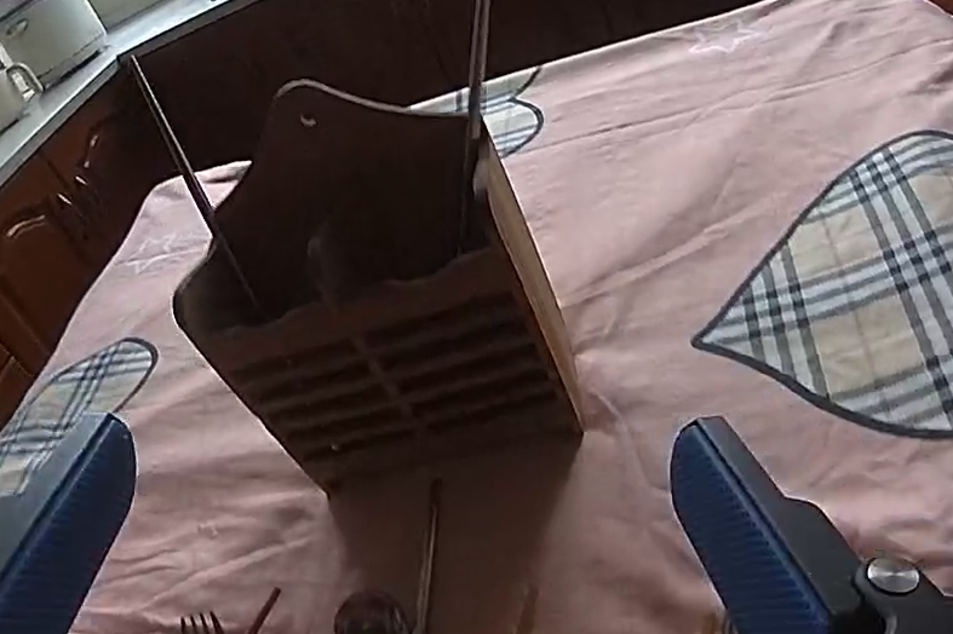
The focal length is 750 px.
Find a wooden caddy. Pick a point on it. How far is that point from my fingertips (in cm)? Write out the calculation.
Where the fingertips would meet: at (403, 422), depth ≈ 12.9 cm
Wooden caddy: at (378, 350), depth ≈ 31.6 cm
Ahead = object depth - fingertip depth = 31.6 - 12.9 = 18.7 cm
Right of the fingertips ≈ -0.9 cm
Down from the fingertips ≈ 2.1 cm
Straight-line distance = √(ahead² + right² + down²) = √(18.7² + (-0.9)² + 2.1²) = 18.8 cm
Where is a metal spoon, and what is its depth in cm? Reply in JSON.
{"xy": [371, 628], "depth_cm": 27.6}
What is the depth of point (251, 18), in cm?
154.7
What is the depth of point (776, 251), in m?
0.368
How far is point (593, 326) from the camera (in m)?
0.391
